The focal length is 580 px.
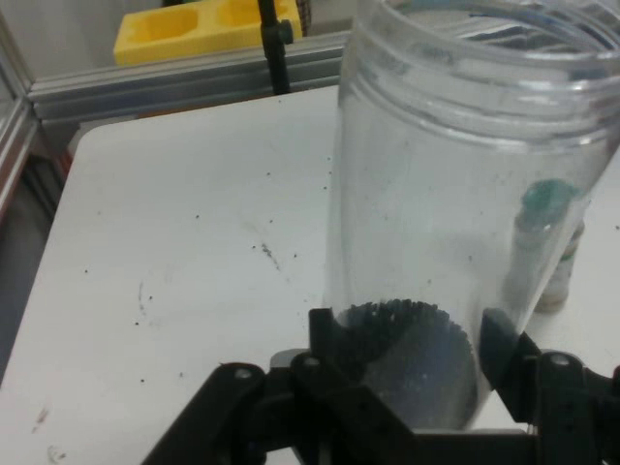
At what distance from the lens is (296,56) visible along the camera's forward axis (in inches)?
35.72

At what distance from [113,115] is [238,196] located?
438 mm

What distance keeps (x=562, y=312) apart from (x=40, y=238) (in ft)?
2.88

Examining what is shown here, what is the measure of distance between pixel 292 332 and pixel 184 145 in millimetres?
309

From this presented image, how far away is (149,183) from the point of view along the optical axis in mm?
628

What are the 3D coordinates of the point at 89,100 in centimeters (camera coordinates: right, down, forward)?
(-34.0, -20.5, 91.2)

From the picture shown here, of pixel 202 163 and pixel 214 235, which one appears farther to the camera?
pixel 202 163

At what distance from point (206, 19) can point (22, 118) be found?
33.2 cm

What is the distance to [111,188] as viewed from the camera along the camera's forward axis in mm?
631

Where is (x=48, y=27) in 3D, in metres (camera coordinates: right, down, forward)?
(-0.528, -0.416, 1.197)

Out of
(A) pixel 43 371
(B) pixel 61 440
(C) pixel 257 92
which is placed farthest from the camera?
(C) pixel 257 92

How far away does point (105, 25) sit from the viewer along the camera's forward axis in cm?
155.8

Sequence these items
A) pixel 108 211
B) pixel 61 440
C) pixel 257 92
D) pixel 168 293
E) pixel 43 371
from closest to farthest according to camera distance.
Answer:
1. pixel 61 440
2. pixel 43 371
3. pixel 168 293
4. pixel 108 211
5. pixel 257 92

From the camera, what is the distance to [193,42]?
3.058 feet

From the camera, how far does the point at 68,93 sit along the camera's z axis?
90.2cm

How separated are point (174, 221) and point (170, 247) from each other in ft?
0.12

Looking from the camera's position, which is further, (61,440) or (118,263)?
(118,263)

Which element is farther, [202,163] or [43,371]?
[202,163]

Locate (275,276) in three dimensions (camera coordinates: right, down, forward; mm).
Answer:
(-30, 38, 504)

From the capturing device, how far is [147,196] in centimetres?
61.3

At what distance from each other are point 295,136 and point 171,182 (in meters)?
0.15

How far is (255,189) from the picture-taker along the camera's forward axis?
59.7 cm

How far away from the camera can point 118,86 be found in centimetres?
90.4
